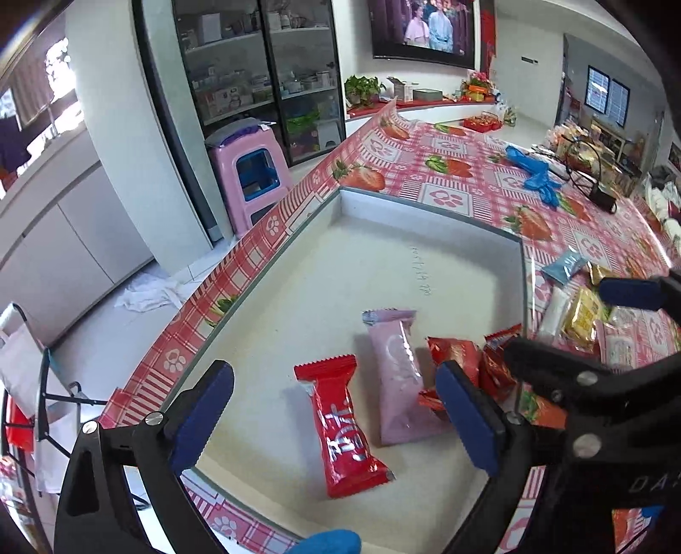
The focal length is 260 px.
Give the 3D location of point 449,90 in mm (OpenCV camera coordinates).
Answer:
(1305, -2270, 2100)

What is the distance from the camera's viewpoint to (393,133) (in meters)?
0.461

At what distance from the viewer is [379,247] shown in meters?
0.253

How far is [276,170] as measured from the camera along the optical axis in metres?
1.092

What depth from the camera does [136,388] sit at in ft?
0.422

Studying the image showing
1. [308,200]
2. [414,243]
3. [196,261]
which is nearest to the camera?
[414,243]

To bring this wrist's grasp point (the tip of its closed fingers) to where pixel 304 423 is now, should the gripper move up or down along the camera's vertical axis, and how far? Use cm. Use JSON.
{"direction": "down", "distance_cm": 5.2}

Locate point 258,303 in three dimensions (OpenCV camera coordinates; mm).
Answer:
(-60, 10, 204)

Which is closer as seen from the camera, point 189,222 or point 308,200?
point 308,200

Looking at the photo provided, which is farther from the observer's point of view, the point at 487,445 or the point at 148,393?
the point at 148,393

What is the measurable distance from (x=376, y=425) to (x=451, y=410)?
0.077 meters

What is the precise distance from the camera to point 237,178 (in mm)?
991

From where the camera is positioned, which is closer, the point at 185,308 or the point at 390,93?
the point at 185,308

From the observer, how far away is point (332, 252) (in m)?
0.253

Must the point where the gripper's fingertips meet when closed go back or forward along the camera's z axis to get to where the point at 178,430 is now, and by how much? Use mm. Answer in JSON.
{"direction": "back", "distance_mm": 70}

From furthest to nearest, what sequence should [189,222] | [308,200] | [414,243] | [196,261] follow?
1. [196,261]
2. [189,222]
3. [308,200]
4. [414,243]

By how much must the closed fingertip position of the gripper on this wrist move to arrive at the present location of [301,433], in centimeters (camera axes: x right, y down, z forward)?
(-2.1, 5.8, 2.1)

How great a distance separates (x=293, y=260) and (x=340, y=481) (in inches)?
7.14

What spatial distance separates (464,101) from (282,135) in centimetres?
216.4

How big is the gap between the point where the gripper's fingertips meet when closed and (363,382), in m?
0.054

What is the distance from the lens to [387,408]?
147mm

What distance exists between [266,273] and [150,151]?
3.079ft

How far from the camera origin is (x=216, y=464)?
0.447ft

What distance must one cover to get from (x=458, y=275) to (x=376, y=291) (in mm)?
81

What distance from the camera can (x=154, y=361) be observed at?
0.142 m

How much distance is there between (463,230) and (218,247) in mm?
1159

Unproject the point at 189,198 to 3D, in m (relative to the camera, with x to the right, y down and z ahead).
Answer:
(-0.607, -0.388, 0.926)
